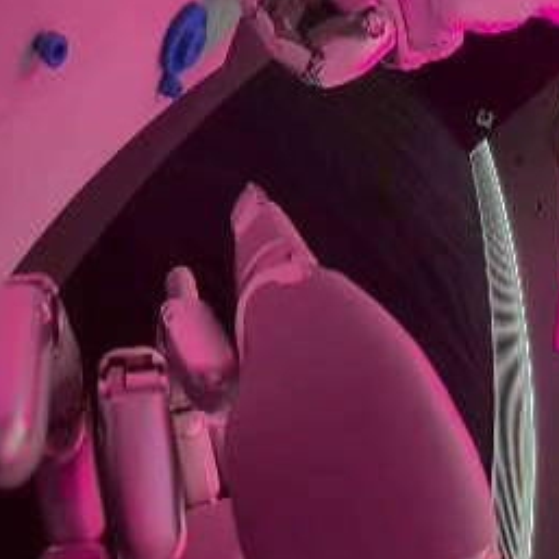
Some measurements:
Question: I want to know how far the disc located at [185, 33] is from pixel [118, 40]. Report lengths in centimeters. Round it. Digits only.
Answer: 8

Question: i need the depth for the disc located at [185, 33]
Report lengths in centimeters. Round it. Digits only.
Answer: 23

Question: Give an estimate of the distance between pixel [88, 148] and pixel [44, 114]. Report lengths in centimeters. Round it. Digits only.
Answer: 7

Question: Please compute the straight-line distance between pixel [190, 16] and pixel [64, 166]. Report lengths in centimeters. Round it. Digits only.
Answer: 15

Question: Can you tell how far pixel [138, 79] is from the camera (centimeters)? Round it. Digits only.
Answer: 22

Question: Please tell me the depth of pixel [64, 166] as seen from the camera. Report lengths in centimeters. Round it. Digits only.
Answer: 19

